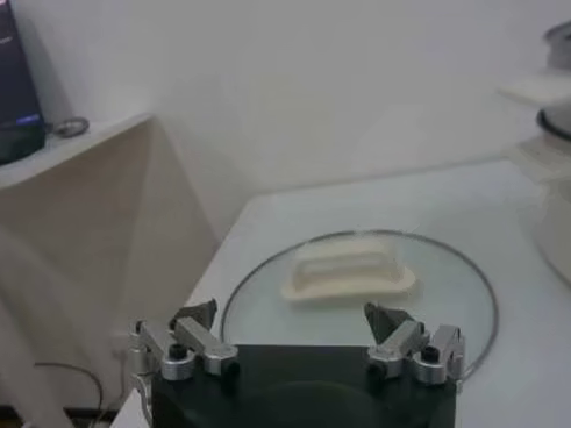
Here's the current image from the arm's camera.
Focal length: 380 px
- Looking at this photo, what's the depth of the point at <333, 197>, in mm?
- 671 mm from the camera.
- Distance of the point at <386, 115> from camera < 2000 mm?
- Yes.
- What depth would a depth sensor at the camera report for the point at <528, 205>, in mm?
- Roughly 503 mm from the viewpoint.
